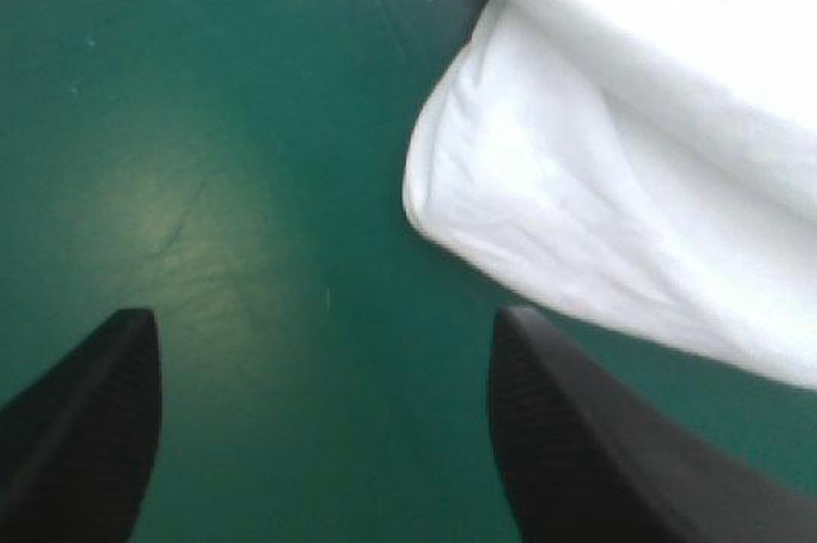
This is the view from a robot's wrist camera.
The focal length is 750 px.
Operator: I want to know the distance between the gripper fingertips and the white cloth located at (614, 144). (in inches)
Robot: 3
